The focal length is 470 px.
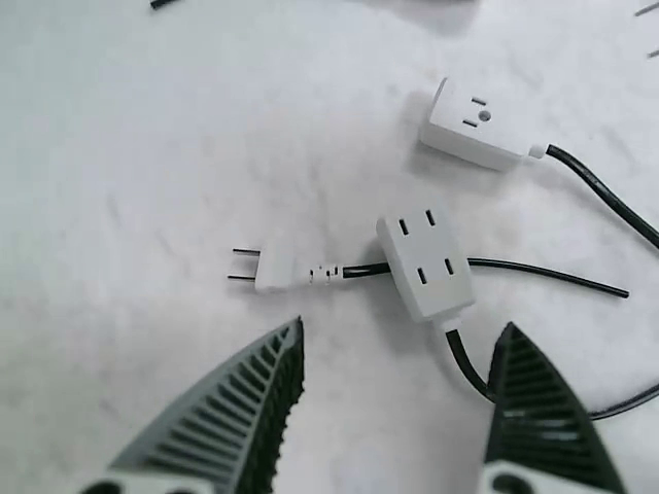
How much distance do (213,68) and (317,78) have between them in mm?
48

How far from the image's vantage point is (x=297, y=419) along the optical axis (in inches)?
7.48

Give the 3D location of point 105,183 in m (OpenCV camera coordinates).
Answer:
(-0.095, -0.026, 0.210)

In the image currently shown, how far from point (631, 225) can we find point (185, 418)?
195mm

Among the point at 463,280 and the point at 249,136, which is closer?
the point at 463,280

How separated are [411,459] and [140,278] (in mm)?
135

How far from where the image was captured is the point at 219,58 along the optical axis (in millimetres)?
217

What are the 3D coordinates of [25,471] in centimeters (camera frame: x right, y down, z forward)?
(-12.1, 9.5, 19.3)

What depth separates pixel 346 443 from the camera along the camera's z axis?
0.19m

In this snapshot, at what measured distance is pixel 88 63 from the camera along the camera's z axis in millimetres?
220

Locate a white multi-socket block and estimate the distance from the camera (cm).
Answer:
(424,262), 18.1 cm

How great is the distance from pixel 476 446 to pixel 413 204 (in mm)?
101

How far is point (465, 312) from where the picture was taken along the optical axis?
0.642ft

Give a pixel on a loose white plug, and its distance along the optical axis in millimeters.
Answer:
(270, 270), 198 millimeters

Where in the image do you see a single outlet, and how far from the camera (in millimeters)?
(474, 124), 204 millimeters

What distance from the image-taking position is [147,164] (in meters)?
0.21

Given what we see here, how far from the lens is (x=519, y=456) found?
82 mm

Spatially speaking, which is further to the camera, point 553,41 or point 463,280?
point 553,41

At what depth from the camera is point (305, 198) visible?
205 millimetres

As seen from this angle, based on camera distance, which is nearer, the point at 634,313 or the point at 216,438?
the point at 216,438
